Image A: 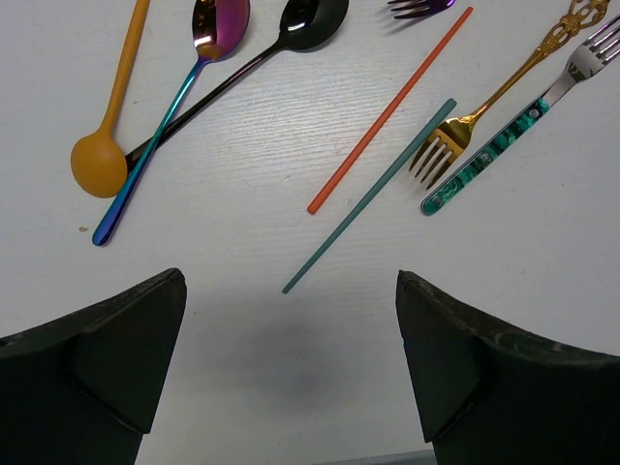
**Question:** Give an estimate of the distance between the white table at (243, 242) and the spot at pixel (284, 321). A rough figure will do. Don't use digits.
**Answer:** seven centimetres

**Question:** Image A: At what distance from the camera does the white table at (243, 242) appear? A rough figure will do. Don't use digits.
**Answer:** twenty-nine centimetres

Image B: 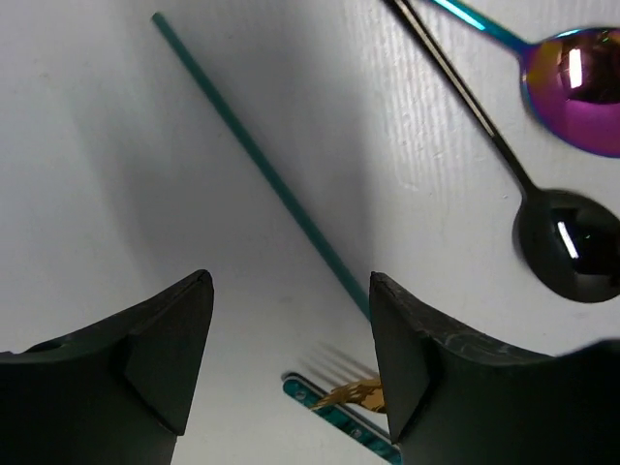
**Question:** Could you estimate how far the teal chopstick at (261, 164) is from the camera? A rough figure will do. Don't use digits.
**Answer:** seventeen centimetres

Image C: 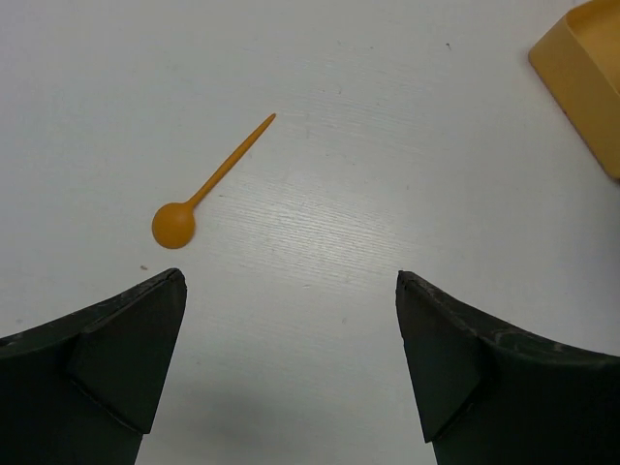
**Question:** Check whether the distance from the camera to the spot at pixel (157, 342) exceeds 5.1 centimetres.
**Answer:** yes

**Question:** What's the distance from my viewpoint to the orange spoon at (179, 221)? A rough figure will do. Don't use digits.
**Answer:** thirty-six centimetres

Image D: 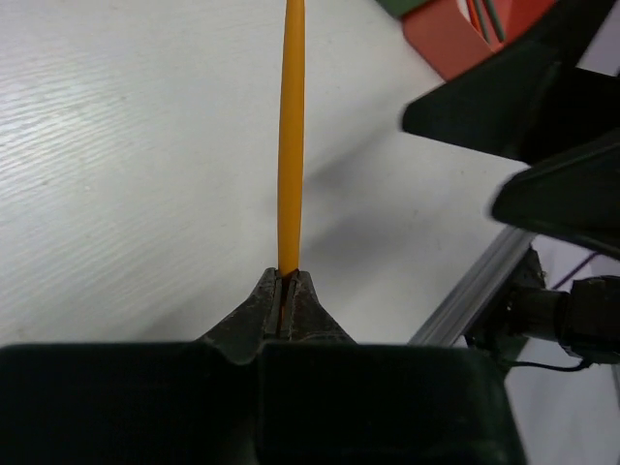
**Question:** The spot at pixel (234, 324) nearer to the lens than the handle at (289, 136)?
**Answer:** yes

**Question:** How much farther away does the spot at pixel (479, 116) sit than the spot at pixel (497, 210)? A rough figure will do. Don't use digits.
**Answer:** eight centimetres

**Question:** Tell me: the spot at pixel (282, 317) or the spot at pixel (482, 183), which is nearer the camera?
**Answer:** the spot at pixel (282, 317)

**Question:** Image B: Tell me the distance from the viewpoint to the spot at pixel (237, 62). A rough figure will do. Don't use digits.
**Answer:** fifteen centimetres

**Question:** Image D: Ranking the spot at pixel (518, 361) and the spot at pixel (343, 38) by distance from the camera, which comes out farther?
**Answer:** the spot at pixel (518, 361)

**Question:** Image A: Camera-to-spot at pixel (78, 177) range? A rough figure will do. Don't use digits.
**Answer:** twenty-seven centimetres

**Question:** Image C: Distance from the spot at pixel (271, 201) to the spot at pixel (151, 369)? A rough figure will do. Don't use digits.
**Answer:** twenty-eight centimetres

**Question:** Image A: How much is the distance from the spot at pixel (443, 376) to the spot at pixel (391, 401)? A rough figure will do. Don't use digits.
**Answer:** twenty-two centimetres

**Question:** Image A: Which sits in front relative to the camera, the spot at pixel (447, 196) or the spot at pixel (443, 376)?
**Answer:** the spot at pixel (443, 376)

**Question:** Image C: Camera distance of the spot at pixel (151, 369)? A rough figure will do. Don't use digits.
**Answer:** twelve centimetres

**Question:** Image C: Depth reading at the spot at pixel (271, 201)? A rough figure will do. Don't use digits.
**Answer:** thirty-nine centimetres

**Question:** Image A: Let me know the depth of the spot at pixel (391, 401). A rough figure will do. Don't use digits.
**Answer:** thirty centimetres

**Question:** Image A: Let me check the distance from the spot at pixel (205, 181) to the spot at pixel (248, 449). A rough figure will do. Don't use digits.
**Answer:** twenty-one centimetres

